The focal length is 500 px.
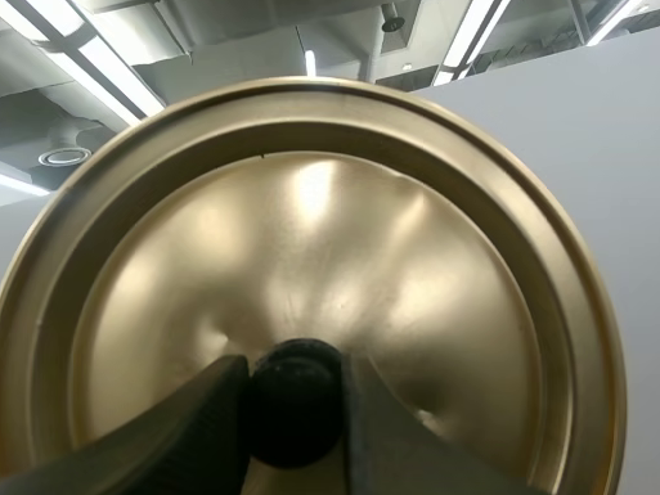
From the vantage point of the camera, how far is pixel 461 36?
128.51 inches

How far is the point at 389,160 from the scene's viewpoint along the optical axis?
6.25 inches

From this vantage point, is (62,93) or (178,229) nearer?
(178,229)

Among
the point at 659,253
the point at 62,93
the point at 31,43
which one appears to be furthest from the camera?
the point at 62,93

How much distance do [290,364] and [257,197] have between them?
0.201 ft

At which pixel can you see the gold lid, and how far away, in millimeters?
(315, 225), 156 millimeters

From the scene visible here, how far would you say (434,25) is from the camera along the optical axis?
3.428 m

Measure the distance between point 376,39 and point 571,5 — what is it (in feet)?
4.926

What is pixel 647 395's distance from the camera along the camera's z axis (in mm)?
464

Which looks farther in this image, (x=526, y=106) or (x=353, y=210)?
(x=526, y=106)

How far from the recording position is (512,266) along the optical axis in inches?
6.04

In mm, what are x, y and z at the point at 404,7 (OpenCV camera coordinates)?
(472, -1524, 3141)

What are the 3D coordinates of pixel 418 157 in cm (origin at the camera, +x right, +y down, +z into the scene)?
(2.8, -2.8, 15.5)

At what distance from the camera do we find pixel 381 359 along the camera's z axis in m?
0.150

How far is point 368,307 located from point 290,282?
0.025m

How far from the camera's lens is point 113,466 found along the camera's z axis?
0.221ft

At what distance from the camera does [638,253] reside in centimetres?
47.7

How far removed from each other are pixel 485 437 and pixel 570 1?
4.206 m
